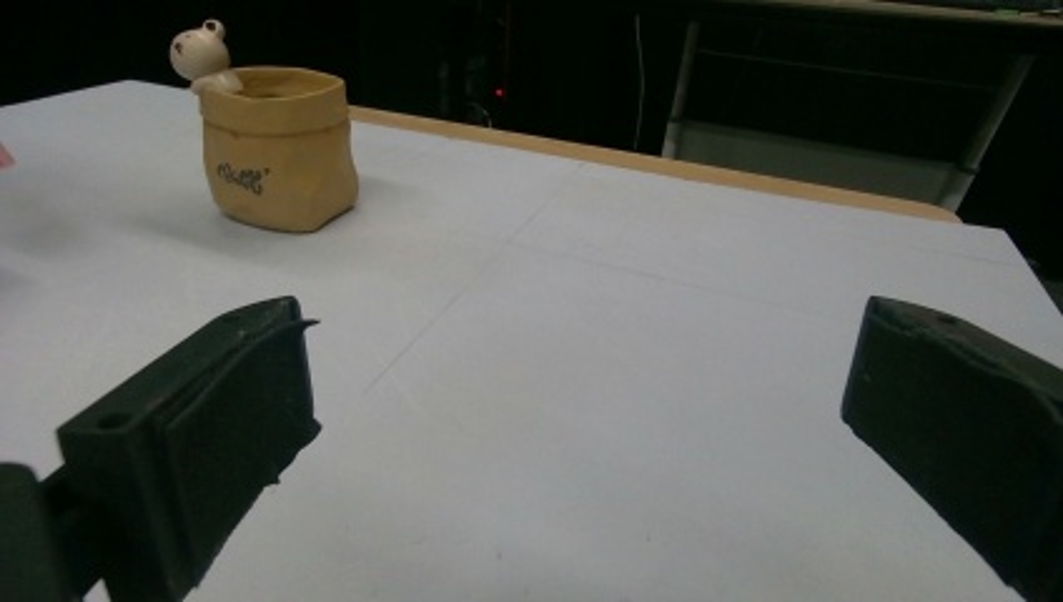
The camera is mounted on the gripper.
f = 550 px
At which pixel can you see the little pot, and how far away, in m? column 277, row 151, 0.286 m
